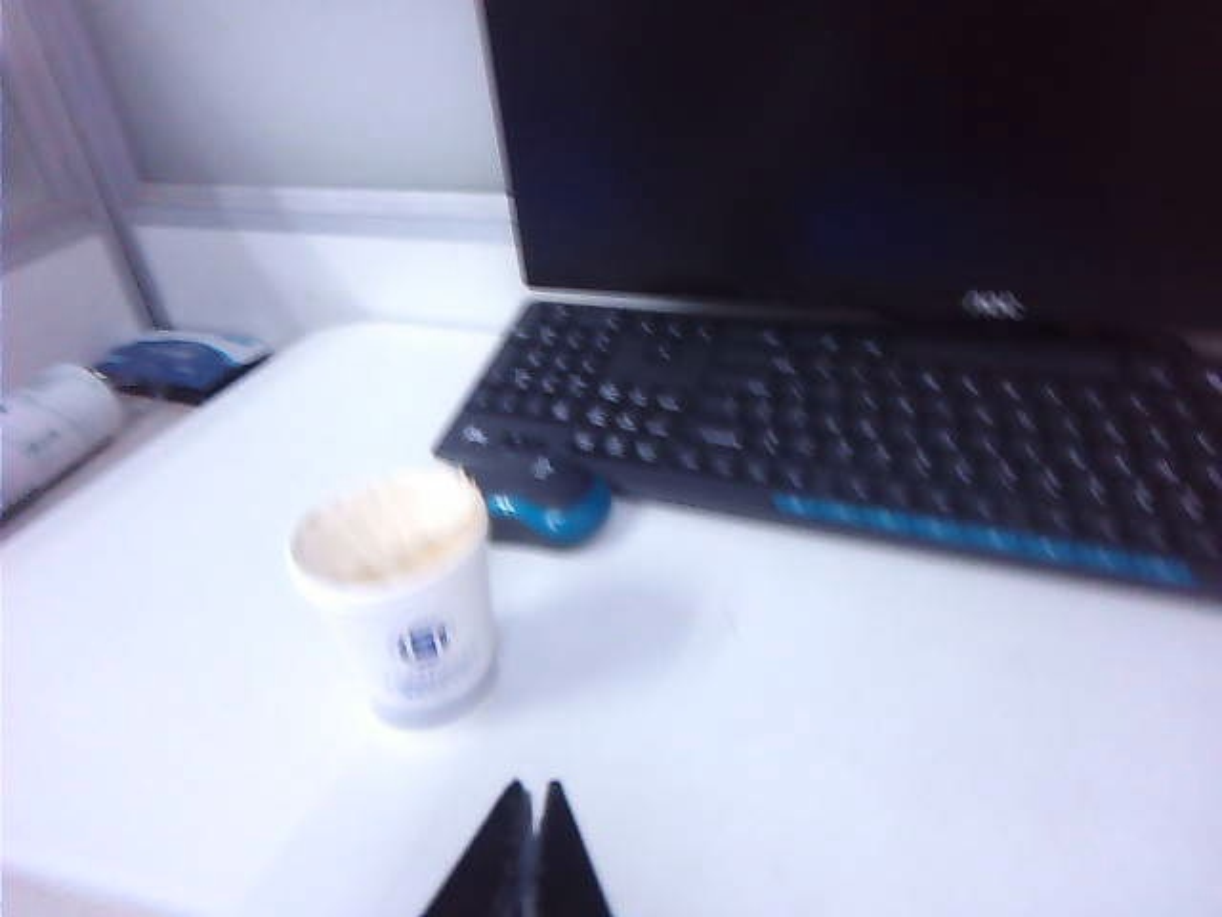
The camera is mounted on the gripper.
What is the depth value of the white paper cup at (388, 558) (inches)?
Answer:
approx. 13.1 inches
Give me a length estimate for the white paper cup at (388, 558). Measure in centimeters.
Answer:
approx. 9.5 centimeters
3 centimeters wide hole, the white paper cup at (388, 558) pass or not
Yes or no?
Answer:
no
